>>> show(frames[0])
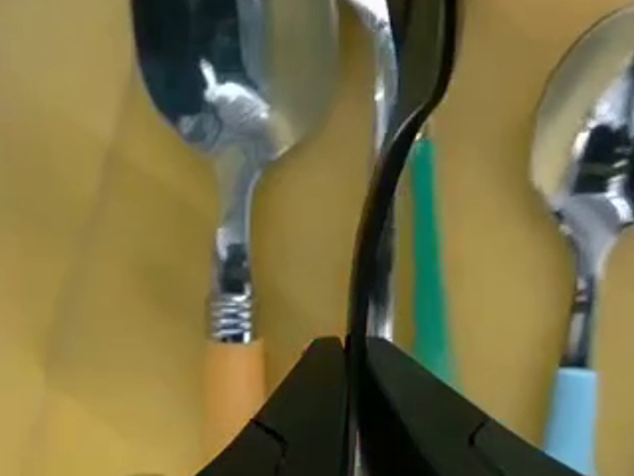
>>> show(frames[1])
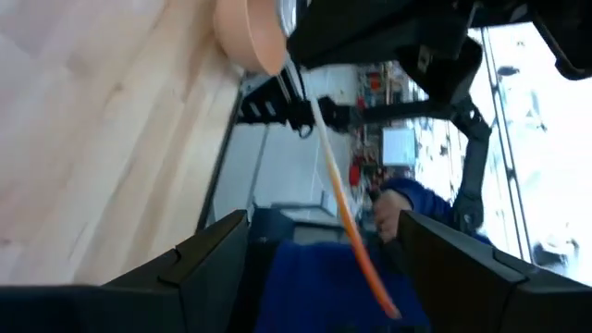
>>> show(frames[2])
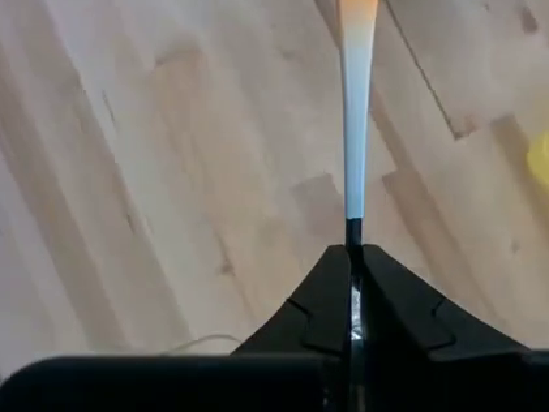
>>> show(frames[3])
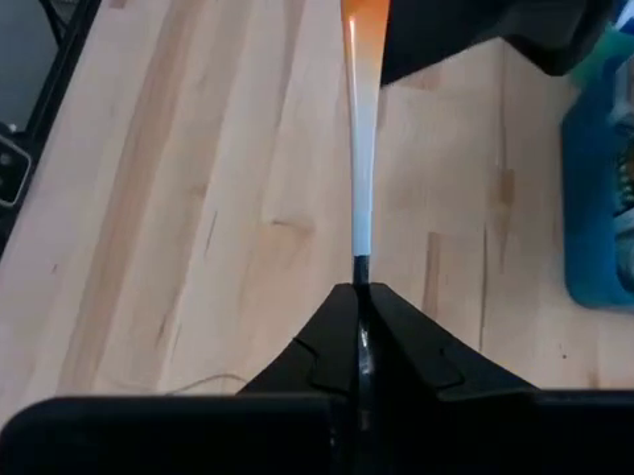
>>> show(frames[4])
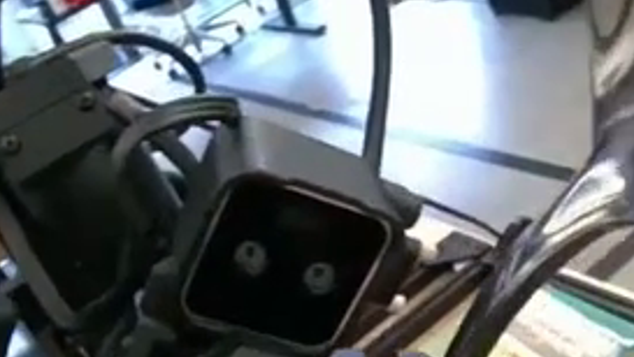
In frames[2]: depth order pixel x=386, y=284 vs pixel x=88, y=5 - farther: Pixel x=88, y=5
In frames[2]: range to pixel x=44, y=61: 329 millimeters
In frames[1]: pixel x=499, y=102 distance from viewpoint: 3638 millimeters
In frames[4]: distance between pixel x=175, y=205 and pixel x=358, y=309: 83 millimeters
